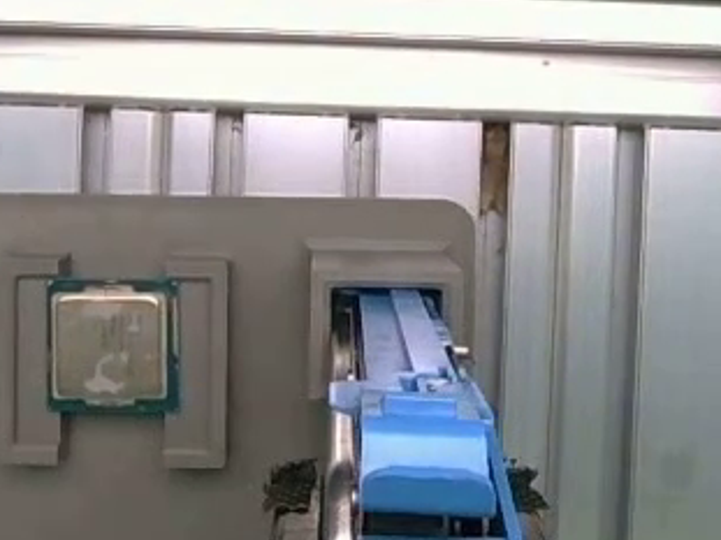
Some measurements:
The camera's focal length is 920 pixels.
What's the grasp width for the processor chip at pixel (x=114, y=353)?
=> For the processor chip at pixel (x=114, y=353), the width is 0.035m.
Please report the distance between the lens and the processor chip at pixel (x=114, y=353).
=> The range from the camera to the processor chip at pixel (x=114, y=353) is 0.254m.
